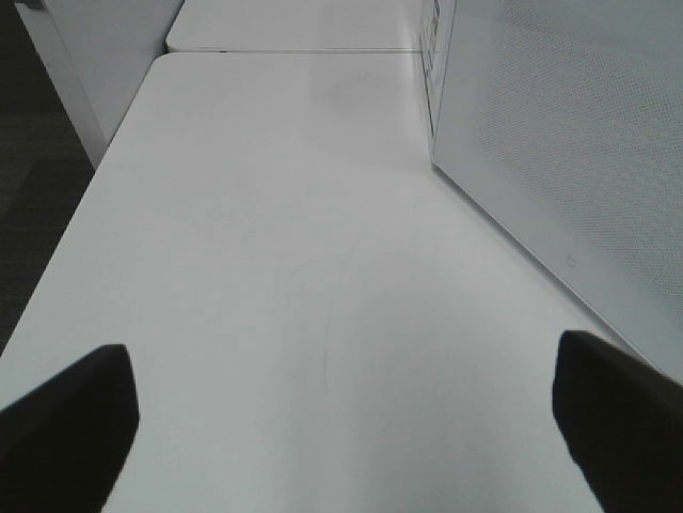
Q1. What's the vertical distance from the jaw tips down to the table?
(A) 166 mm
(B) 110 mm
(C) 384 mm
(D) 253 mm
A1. D

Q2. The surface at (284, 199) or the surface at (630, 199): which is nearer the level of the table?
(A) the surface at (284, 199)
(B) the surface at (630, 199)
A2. A

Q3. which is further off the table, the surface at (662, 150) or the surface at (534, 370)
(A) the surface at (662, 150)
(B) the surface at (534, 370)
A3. A

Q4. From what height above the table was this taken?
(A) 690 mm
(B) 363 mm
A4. B

